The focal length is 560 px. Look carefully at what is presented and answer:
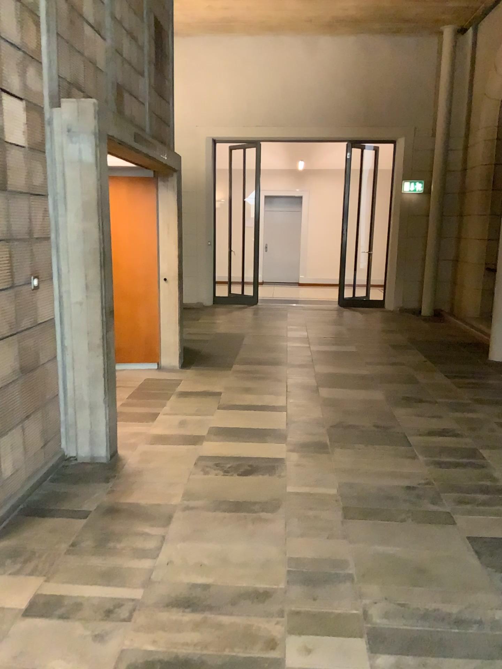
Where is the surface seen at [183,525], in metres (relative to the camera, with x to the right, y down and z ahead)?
(-0.35, 1.02, 2.87)

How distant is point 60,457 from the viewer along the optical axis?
3.64m

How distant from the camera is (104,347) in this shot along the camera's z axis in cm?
354

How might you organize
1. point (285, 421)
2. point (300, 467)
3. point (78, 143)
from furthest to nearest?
1. point (285, 421)
2. point (300, 467)
3. point (78, 143)

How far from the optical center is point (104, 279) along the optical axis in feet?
11.4

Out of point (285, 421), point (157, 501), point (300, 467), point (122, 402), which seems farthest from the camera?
point (122, 402)

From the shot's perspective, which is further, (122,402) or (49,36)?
(122,402)

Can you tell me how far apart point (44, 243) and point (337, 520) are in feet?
7.62

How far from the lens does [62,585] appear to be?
2389mm

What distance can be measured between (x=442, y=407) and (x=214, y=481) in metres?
2.35

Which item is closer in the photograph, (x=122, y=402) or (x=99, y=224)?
(x=99, y=224)

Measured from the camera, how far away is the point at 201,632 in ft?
6.96

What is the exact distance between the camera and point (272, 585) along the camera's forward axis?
2402mm

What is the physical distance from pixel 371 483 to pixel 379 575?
91cm

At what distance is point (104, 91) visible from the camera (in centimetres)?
424

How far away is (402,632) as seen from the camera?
214 cm

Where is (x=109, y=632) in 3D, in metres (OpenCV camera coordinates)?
(-0.53, 1.16, 2.11)

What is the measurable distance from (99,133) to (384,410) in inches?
121

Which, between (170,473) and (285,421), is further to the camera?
(285,421)

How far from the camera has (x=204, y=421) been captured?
4.38m

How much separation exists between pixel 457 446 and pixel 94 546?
2.56 metres

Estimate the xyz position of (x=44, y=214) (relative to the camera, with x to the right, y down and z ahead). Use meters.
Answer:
(-1.23, -0.67, 3.32)

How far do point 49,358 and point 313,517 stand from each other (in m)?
1.87
